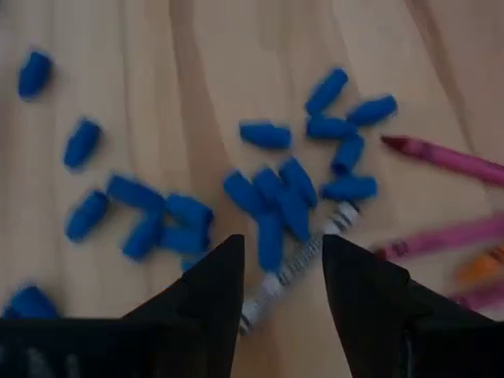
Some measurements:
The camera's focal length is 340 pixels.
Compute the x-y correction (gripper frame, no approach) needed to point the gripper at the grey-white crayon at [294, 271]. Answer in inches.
Right: 0.2 inches, down: 1.1 inches
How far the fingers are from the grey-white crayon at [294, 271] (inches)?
Approximately 1.6 inches
